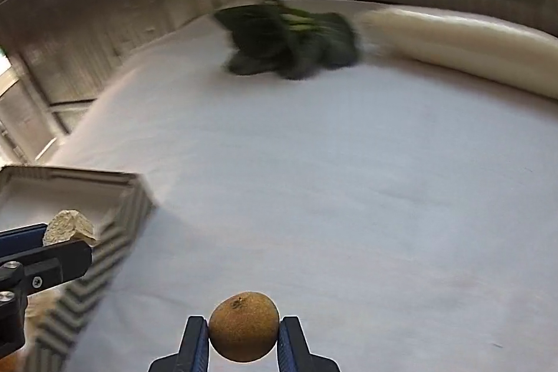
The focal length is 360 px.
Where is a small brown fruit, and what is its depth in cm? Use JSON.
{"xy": [244, 326], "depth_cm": 11.5}
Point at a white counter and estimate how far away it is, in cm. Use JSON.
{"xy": [410, 231], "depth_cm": 22.4}
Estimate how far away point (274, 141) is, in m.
0.31
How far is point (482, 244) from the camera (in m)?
0.20
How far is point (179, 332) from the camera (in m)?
0.22
